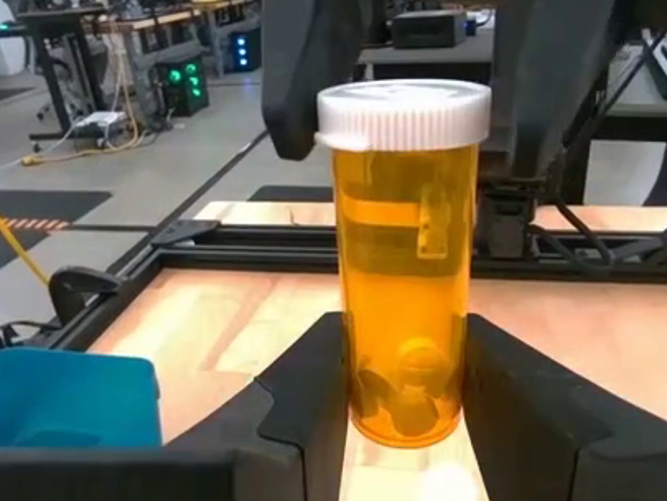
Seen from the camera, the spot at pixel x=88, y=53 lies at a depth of 409.5 centimetres.
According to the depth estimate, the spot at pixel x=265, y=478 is 4.7 centimetres from the camera.
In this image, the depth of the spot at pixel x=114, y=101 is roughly 431.1 centimetres.
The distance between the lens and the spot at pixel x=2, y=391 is 36.4 centimetres.
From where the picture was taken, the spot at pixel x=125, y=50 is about 415.2 centimetres away.
